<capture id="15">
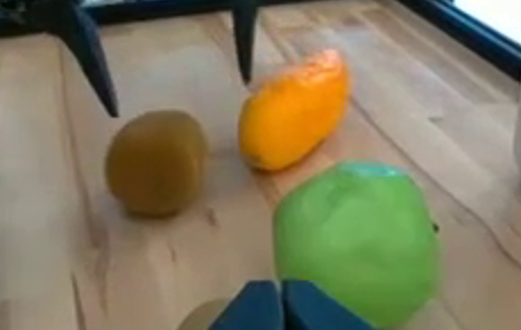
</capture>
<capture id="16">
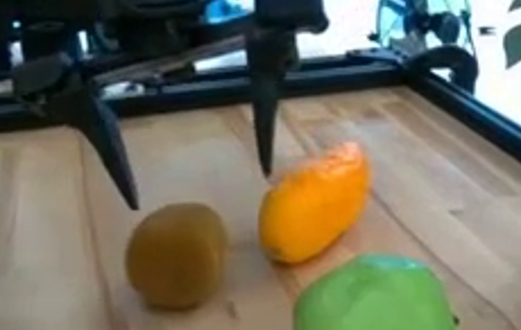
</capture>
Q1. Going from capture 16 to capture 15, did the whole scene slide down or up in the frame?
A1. up

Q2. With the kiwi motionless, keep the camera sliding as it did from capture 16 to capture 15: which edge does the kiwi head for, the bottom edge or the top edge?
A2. the top edge

